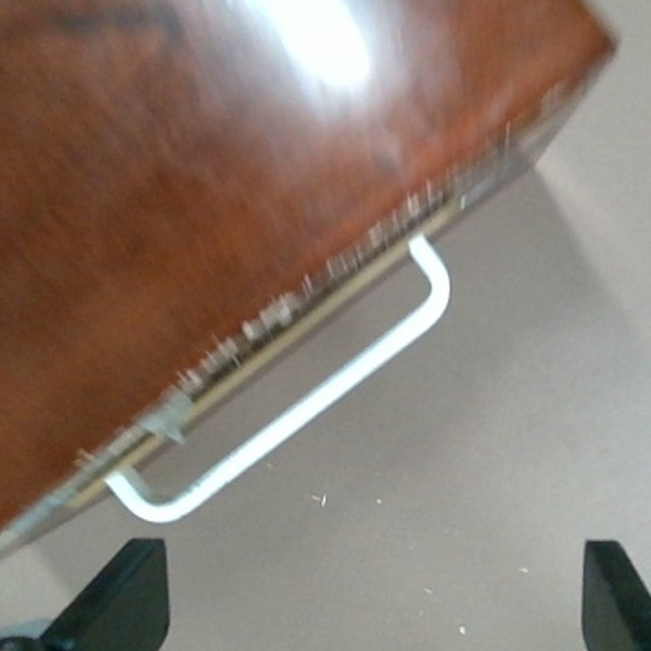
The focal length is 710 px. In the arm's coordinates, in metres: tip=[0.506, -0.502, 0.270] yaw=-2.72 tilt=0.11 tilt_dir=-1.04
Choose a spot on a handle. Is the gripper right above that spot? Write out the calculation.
Handle: pixel (127, 483)
Where the gripper would land: (409, 416)
Gap right in the image ≈ -0.112 m
Gap up in the image ≈ -0.005 m
Image right, in the arm's axes = (cos(yaw), sin(yaw)) = (cos(-2.72), sin(-2.72)) = (-0.912, -0.409)
Image up, in the arm's axes = (-sin(yaw), cos(yaw)) = (0.409, -0.912)
Move = gap right × image right + gap up × image up = -0.112 × (-0.912, -0.409) + (-0.005) × (0.409, -0.912) = (0.100, 0.050) m
Goal = tip + move = (0.506, -0.502) + (0.100, 0.050) = (0.606, -0.452) m
Length of the move = √(0.100² + 0.050²) = 0.112 m
Lined up (within 0.02 m)? 0.112 ≥ 0.02, so no
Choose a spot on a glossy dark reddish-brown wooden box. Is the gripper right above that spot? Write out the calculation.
Glossy dark reddish-brown wooden box: pixel (139, 92)
Where the gripper would land: (409, 416)
Gap right in the image ≈ -0.082 m
Gap up in the image ≈ 0.139 m
Image right, in the arm's axes = (cos(yaw), sin(yaw)) = (cos(-2.72), sin(-2.72)) = (-0.912, -0.409)
Image up, in the arm's axes = (-sin(yaw), cos(yaw)) = (0.409, -0.912)
Move = gap right × image right + gap up × image up = -0.082 × (-0.912, -0.409) + 0.139 × (0.409, -0.912) = (0.132, -0.093) m
Goal = tip + move = (0.506, -0.502) + (0.132, -0.093) = (0.638, -0.595) m
Length of the move = √(0.132² + (-0.093)²) = 0.161 m
Lined up (within 0.02 m)? 0.161 ≥ 0.02, so no
